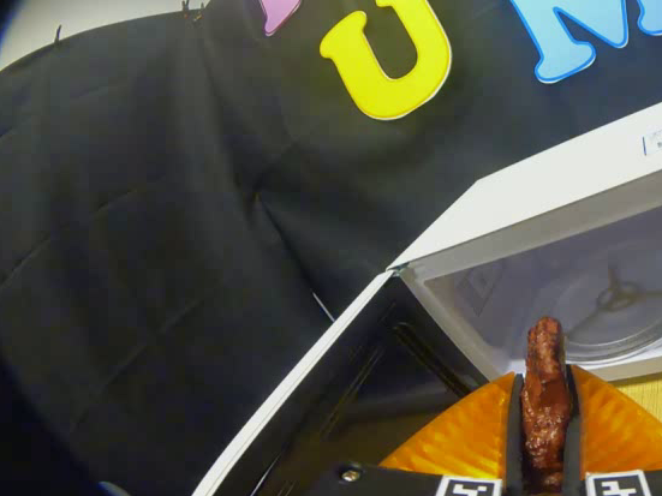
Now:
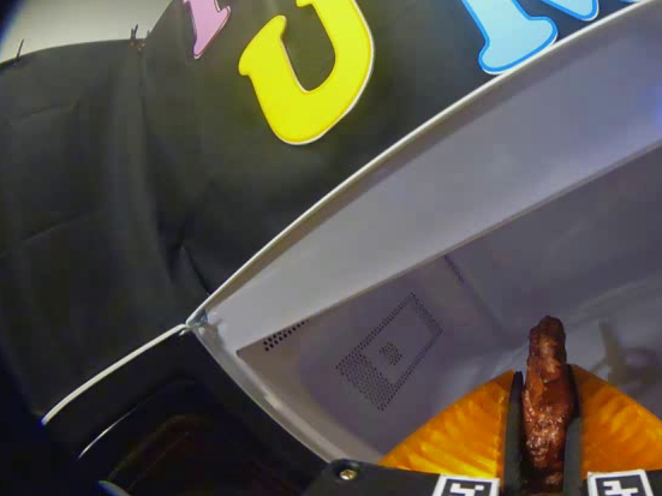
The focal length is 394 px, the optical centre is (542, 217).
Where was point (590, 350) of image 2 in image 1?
[599, 282]
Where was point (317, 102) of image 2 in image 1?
[402, 89]
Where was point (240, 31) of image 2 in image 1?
[317, 18]
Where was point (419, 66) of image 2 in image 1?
[487, 68]
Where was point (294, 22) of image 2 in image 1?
[375, 19]
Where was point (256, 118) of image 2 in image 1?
[341, 94]
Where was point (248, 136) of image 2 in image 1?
[332, 108]
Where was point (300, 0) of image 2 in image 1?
[380, 1]
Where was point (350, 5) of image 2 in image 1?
[427, 11]
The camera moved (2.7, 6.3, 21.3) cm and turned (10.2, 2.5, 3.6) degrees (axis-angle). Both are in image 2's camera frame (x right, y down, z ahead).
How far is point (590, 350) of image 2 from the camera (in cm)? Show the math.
Match in image 1: (599, 282)
Lens distortion: too large to triangulate
Depth by eye ≈ 29.0 cm
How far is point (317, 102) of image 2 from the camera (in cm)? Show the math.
Match in image 1: (402, 89)
Lens distortion: too large to triangulate
Depth by eye ≈ 52.0 cm
